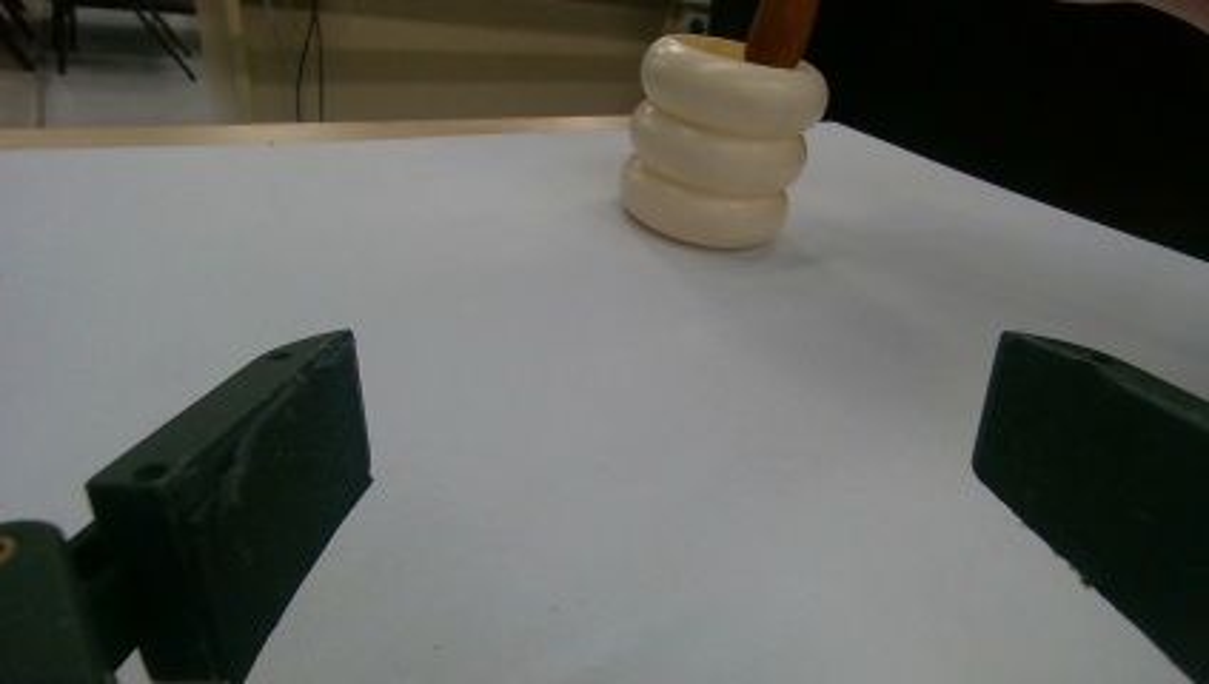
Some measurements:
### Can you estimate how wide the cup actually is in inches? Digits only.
3.8

